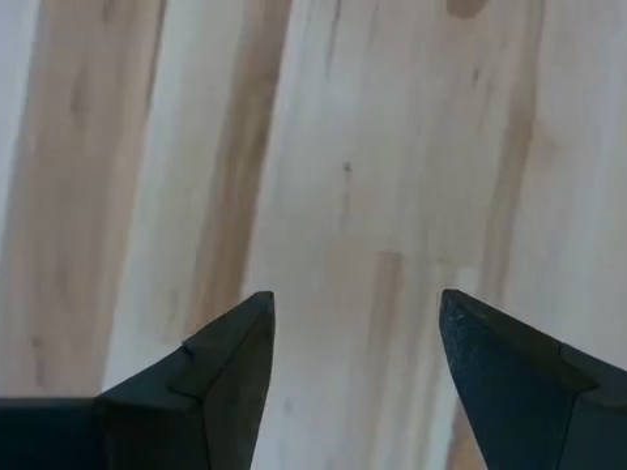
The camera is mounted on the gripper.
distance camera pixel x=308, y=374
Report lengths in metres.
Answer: 0.157
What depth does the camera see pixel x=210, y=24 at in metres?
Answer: 0.154
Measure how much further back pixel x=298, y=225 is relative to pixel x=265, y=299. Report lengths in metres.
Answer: 0.055
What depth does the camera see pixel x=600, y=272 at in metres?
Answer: 0.161
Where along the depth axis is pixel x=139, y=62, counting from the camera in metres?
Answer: 0.153
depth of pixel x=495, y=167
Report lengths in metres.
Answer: 0.159
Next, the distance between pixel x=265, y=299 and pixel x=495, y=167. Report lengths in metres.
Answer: 0.108
